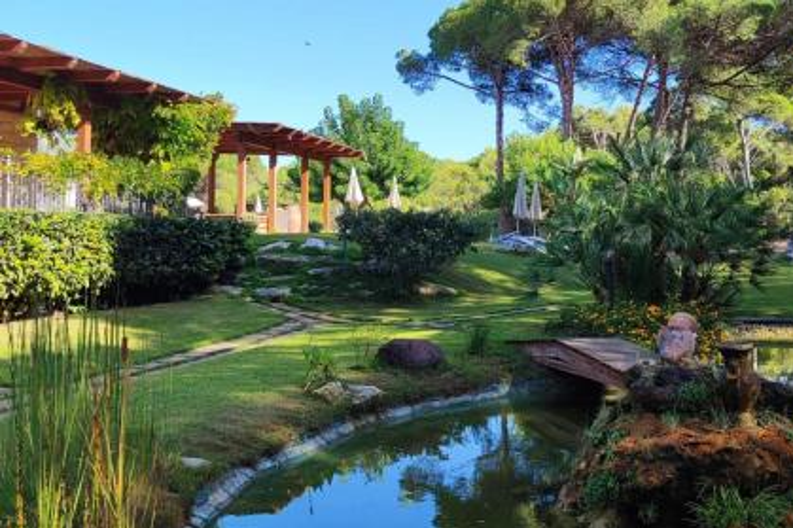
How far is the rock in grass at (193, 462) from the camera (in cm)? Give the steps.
Endpoints: (180, 461), (210, 464)
Actual span ≈ 19.6 cm
Apparent span = √((210 - 180)² + (464 - 461)²) = 30 px
Focal length ≈ 880 px
Distance from the camera = focal length × actual span / apparent span = 880 × 19.6 / 30 = 574.9 cm
